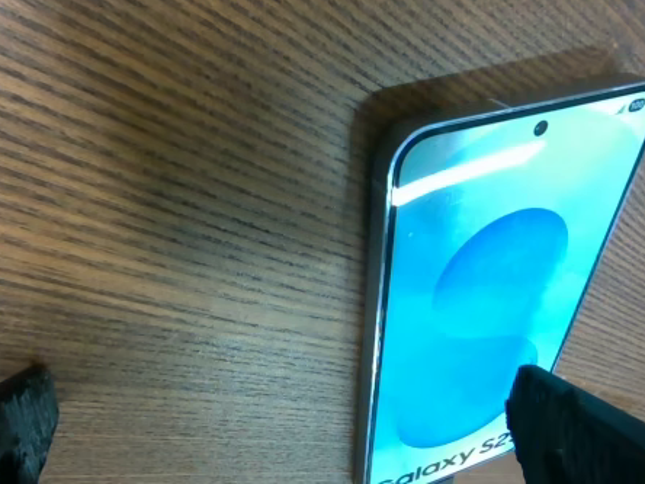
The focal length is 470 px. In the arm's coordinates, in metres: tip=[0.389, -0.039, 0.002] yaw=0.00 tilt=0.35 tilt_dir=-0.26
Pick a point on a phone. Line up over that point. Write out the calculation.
Phone: pixel (504, 178)
Going straight down, the gripper lands at: (254, 328)
Gap right in the image ≈ 0.055 m
Gap up in the image ≈ 0.034 m
Image right, in the arm's axes = (cos(yaw), sin(yaw)) = (cos(0.00), sin(0.00)) = (1.000, 0.000)
Image up, in the arm's axes = (-sin(yaw), cos(yaw)) = (0.000, 1.000)
Move = gap right * image right + gap up * image up = 0.055 * (1.000, 0.000) + 0.034 * (0.000, 1.000) = (0.055, 0.034) m
Goal = tip + move = (0.389, -0.039) + (0.055, 0.034) = (0.444, -0.005) m
Length of the move = sqrt(0.055^2 + 0.034^2) = 0.065 m
Lined up before moving (within 0.02 m)? 0.065 >= 0.02, so no
